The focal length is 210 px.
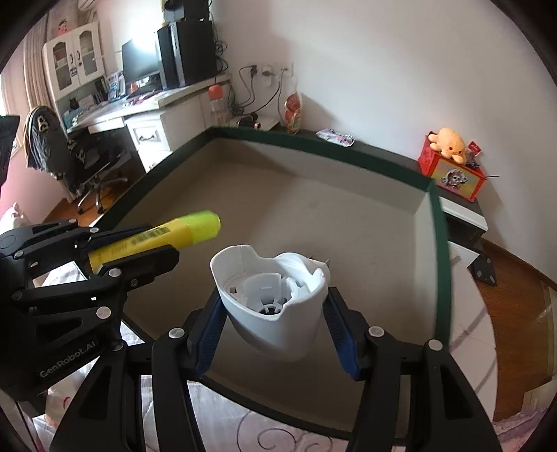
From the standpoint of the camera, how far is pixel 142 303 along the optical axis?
0.504 ft

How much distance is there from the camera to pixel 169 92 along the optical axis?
0.727m

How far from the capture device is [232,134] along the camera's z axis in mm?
244

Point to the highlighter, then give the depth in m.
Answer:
[156, 238], 0.124 m

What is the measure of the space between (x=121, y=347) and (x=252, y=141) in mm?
244

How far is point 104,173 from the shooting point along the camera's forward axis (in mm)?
1307

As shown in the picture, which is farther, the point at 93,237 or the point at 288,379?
the point at 288,379

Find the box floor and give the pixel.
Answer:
(313,222)

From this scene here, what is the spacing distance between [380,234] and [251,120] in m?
1.034

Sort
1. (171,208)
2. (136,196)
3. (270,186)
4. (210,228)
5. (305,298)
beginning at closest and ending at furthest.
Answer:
(305,298) → (210,228) → (136,196) → (171,208) → (270,186)

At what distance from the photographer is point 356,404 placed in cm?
10.5

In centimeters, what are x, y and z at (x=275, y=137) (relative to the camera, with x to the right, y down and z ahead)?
(0.2, -11.5, 22.7)

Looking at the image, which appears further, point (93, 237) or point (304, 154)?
point (304, 154)

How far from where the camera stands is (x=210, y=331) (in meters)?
0.083

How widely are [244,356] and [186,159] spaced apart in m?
0.216

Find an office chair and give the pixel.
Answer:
[52,138]

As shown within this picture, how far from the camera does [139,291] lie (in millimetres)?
160

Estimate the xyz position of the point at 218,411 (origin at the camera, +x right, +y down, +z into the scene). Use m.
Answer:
(-0.039, 0.119, 0.108)

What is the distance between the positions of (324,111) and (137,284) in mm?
1144

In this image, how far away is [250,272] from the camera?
0.366 ft
